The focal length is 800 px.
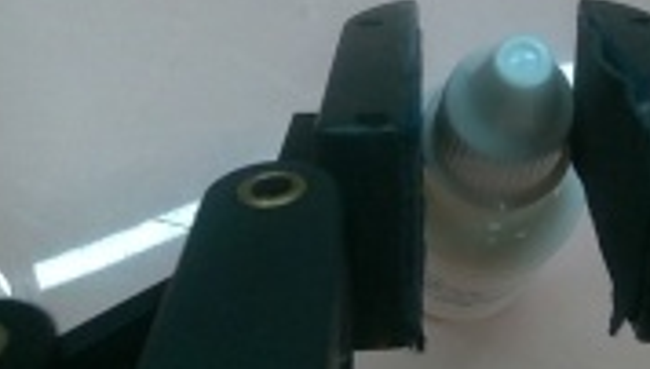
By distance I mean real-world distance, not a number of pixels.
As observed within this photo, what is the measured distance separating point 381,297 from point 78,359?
0.03 m

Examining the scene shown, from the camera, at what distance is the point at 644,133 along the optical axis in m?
0.08

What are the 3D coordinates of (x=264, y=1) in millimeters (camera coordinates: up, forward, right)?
(44, 191, -14)

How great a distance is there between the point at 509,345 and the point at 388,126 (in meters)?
0.09

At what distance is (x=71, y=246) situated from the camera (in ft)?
0.57

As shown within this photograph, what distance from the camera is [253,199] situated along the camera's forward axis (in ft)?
0.26

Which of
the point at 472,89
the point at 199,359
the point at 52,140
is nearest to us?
the point at 199,359

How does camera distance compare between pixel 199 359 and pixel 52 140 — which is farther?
pixel 52 140

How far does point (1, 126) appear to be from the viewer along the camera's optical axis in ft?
0.61

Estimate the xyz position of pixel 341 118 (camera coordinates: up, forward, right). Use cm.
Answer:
(0.7, 8.1, 0.2)

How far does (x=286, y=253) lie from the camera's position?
6.9cm

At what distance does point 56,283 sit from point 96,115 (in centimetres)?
3.7

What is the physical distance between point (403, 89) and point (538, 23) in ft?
0.36

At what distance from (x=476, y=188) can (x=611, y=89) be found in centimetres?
2.3

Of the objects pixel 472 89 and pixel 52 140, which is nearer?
pixel 472 89

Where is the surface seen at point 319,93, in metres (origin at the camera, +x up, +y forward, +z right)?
(0.021, 0.181, -0.001)

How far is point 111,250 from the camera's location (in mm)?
173

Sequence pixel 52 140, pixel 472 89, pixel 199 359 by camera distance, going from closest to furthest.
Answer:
pixel 199 359 → pixel 472 89 → pixel 52 140

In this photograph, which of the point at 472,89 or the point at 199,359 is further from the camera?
the point at 472,89

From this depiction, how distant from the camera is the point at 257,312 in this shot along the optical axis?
0.06 m

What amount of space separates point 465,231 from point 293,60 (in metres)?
0.09

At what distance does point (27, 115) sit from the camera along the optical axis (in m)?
0.18

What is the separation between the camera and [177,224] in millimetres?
174
